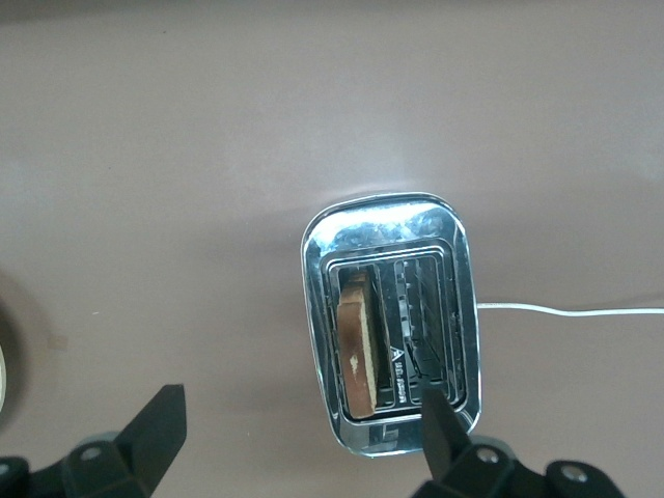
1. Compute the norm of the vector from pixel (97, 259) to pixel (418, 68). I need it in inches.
19.8 in
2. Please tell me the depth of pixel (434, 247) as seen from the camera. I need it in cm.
35.7 cm
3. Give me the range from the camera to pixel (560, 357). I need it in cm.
56.0 cm
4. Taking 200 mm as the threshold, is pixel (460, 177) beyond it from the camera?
yes
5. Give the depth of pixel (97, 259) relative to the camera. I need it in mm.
552 mm
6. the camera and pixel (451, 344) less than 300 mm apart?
no
